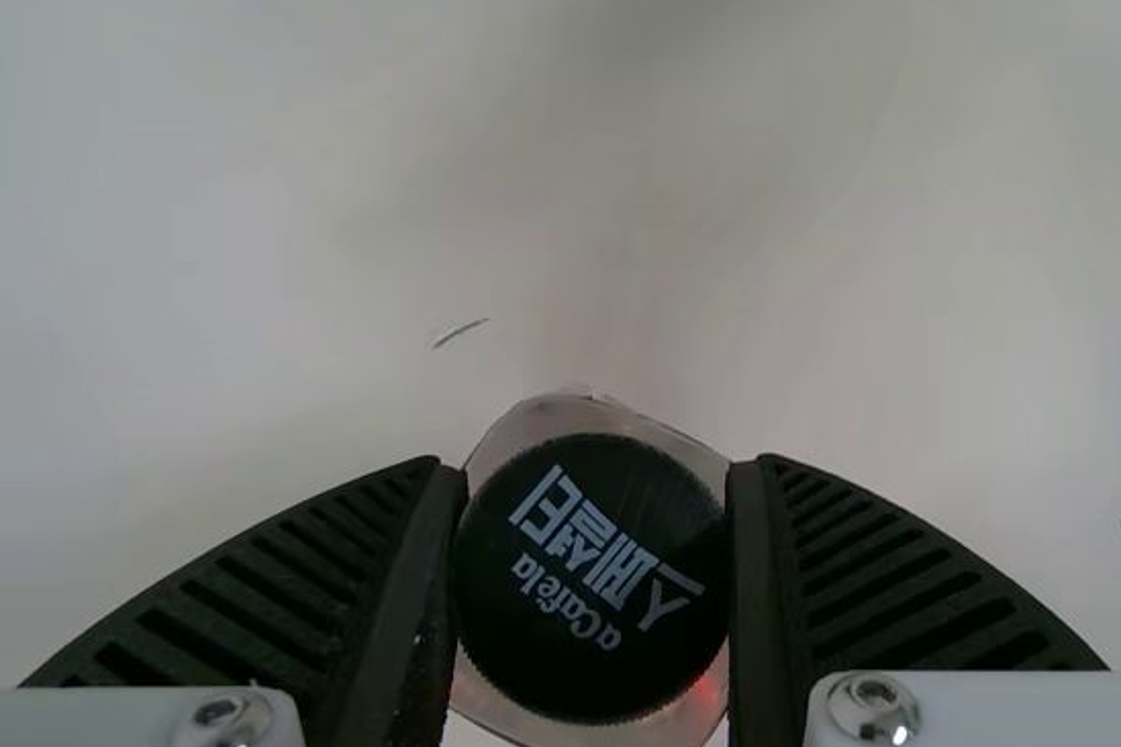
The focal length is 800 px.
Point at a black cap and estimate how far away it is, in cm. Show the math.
Pixel: (593, 588)
Edges: (591, 435), (591, 723)
Size in pixels = 723 - 435 = 288 px
Physical size ≈ 3.9 cm
Depth = focal length × physical size / size in pixels = 800 × 3.9 / 288 = 10.8 cm
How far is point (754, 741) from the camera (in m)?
0.074
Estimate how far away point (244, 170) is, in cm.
33.3
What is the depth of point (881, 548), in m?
0.099
